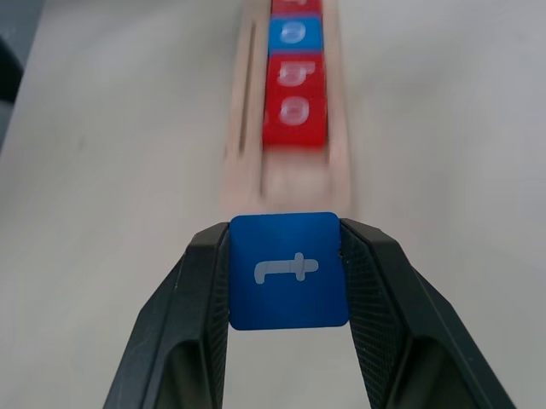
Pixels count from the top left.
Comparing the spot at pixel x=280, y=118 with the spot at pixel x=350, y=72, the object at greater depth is the spot at pixel x=350, y=72.
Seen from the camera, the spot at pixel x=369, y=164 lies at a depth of 17.3 centimeters.
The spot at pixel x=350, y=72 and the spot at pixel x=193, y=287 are 18.1 centimeters apart.
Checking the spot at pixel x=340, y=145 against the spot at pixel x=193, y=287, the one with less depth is the spot at pixel x=193, y=287.
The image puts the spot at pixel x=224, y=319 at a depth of 8.0 centimeters.
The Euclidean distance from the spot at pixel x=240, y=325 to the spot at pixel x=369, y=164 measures 11.6 centimeters.
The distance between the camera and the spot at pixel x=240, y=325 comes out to 8.9 centimeters.
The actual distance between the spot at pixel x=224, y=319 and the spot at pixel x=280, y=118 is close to 12.2 centimeters.
